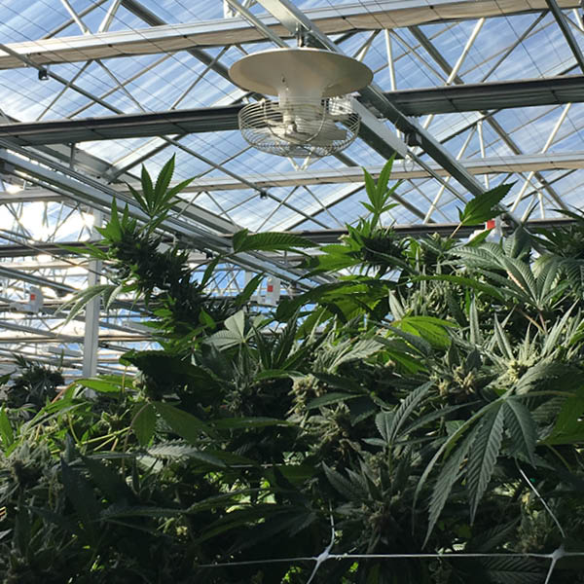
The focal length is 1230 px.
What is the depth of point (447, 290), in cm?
215.3
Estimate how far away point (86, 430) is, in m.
2.167
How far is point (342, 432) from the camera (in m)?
2.031
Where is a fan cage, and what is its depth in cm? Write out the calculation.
Position in the image: (300, 126)
Opposite edges: (239, 127), (359, 126)
Apparent span = sqrt((359 - 239)**2 + (127 - 126)**2) = 120 px
Real span ~ 48.0 cm
Depth = focal length * real span / apparent span = 1230 * 48.0 / 120 = 492.0 cm
